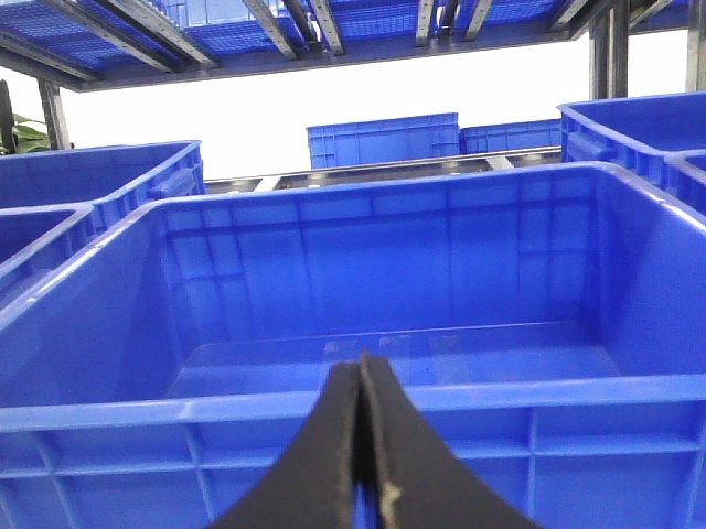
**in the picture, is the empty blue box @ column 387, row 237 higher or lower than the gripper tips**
Higher.

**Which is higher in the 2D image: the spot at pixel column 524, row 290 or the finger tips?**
The spot at pixel column 524, row 290.

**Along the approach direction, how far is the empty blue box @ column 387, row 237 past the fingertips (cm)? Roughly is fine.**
39 centimetres.

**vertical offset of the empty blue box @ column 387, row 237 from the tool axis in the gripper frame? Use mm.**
Down by 97 millimetres.

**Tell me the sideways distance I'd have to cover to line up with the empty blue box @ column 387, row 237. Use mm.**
Right by 30 millimetres.

